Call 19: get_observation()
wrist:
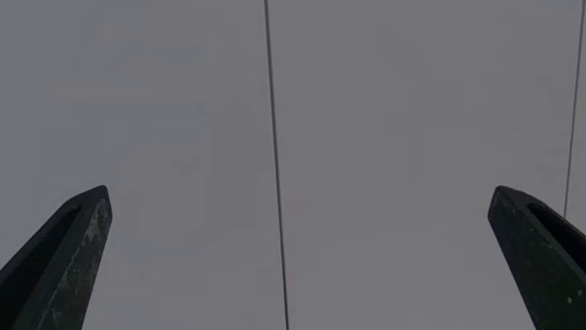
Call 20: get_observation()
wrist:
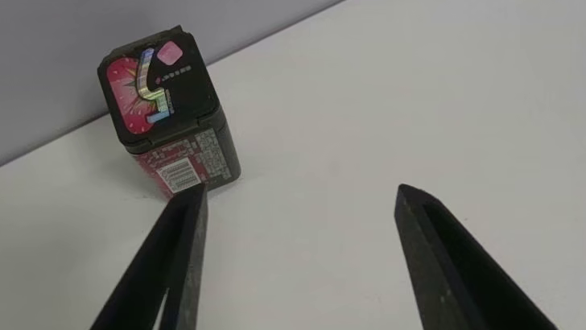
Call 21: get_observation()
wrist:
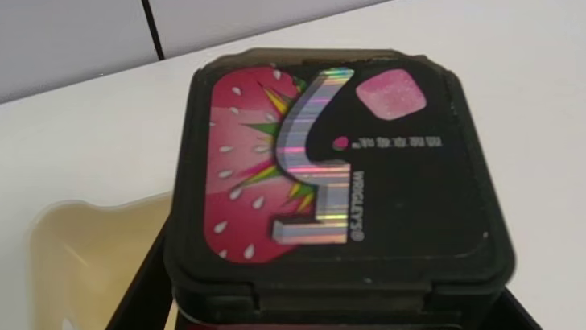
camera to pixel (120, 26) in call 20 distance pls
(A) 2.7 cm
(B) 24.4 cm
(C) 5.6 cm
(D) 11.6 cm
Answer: B
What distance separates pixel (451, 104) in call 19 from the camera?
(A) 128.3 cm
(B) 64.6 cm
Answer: B
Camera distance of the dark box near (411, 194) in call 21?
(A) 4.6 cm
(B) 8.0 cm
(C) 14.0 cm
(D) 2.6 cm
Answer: B
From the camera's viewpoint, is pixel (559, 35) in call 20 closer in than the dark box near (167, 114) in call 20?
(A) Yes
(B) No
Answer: B
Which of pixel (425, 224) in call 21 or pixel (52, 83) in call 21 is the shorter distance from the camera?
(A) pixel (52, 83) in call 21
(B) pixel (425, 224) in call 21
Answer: B
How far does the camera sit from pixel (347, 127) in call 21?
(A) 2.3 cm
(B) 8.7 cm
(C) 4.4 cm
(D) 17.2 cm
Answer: B
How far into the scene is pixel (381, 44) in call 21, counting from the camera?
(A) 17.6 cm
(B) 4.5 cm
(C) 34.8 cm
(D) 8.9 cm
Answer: C
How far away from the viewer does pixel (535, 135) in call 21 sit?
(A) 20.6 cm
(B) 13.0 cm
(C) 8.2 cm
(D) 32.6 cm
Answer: D
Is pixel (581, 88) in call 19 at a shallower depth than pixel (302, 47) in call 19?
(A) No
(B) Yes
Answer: A
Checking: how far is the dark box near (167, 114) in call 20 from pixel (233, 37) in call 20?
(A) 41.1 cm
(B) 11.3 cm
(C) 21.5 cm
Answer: B
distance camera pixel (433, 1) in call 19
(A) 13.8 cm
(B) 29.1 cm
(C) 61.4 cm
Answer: C
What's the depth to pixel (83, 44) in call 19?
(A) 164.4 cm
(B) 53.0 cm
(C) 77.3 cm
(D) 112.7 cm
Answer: B
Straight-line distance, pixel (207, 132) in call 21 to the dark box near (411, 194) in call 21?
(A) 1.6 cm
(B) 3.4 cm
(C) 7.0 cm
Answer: B
